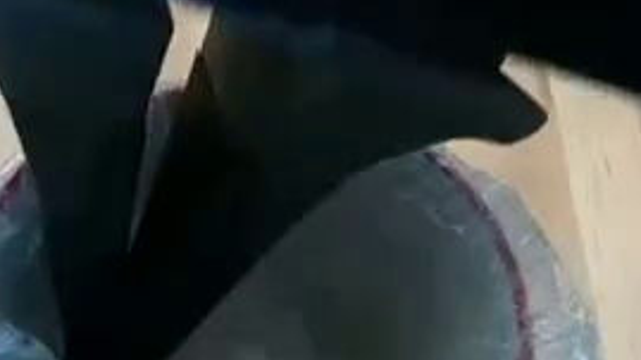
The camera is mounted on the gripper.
- Guess how far the point at (322,342) is from the lens. (Unit: m) Digits only.
= 0.136
- does the point at (20,79) exceed 0.06 m in distance from the camera
= yes
- Any idea how far the point at (361,234) is from the point at (20,79) (m)? Digits only.
= 0.066
- From the camera, how far is the point at (453,199) (m)? Digits only.
= 0.123
- Say which is more distant from the camera: the point at (361,234) or the point at (585,199).
= point at (585,199)
- Which one's nearer, the point at (425,282) or the point at (632,208)?
= point at (425,282)
- Please estimate how far the point at (585,199) lies from the point at (632,208). (Unit: m) Digits only.
= 0.019
